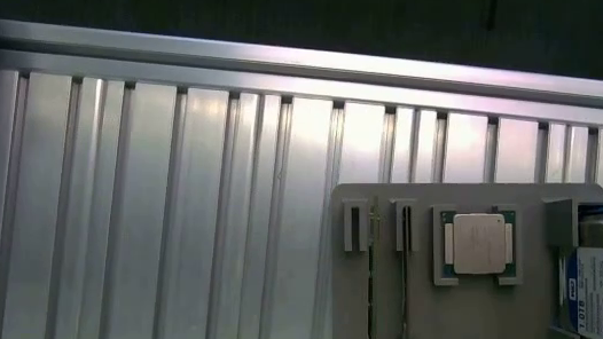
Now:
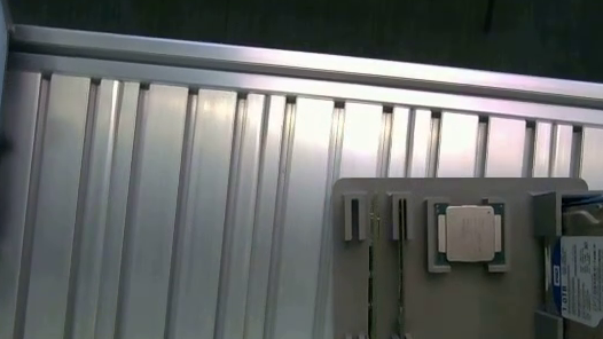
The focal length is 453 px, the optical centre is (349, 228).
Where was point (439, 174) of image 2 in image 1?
[446, 179]
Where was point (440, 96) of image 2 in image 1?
[447, 96]
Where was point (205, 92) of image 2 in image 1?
[195, 91]
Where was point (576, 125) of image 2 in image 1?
[591, 127]
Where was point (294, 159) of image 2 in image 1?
[290, 163]
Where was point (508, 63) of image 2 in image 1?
[511, 62]
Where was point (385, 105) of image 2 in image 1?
[388, 106]
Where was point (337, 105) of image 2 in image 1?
[336, 106]
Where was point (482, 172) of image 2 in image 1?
[491, 177]
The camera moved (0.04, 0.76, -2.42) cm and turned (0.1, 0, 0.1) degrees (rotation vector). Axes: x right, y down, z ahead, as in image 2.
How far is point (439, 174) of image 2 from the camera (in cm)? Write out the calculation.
In image 1: (446, 179)
Lens distortion: small
With the camera's turn undone = (446, 179) rotated by (-0.1, 0, -0.1) degrees = (446, 180)
Disparity in x = 446 − 439 = 7 px, too small to triangulate
Estimated depth ≈ 36.6 cm
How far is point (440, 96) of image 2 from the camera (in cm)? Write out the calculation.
In image 1: (447, 96)
Lens distortion: small
With the camera's turn undone = (447, 96) rotated by (-0.1, 0, -0.1) degrees = (447, 97)
Disparity in x = 447 − 440 = 7 px, too small to triangulate
Estimated depth ≈ 36.9 cm
